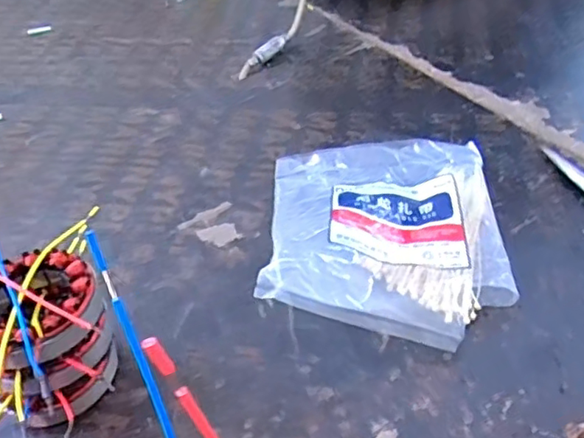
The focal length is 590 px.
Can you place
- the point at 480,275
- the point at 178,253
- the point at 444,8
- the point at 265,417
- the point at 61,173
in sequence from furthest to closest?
1. the point at 444,8
2. the point at 61,173
3. the point at 178,253
4. the point at 480,275
5. the point at 265,417

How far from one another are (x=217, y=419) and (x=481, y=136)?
0.401 meters

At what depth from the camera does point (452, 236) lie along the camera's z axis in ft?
1.639

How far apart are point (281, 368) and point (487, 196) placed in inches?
9.79

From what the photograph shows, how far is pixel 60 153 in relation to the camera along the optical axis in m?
0.695

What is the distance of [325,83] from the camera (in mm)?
739

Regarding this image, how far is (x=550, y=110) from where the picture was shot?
643 millimetres

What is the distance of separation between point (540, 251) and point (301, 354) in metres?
0.222

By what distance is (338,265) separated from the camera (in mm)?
451

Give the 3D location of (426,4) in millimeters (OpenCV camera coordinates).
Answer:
(199, -318, 871)

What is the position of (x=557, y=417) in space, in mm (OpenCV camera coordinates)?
(181, 135, 398)

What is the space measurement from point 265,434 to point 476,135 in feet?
1.274

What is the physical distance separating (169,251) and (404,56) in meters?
0.406

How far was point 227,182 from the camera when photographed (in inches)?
24.40

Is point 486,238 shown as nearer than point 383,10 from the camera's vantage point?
Yes

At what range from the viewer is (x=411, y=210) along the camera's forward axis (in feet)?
1.766

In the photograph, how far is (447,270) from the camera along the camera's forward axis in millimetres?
482

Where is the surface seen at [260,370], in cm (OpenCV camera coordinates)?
(-2.4, 11.6, 45.4)

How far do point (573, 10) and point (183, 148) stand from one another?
59.5 centimetres

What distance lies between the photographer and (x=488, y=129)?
63.9cm

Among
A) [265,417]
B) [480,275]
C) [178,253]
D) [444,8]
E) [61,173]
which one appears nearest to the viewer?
[265,417]

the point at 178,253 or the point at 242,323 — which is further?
the point at 178,253
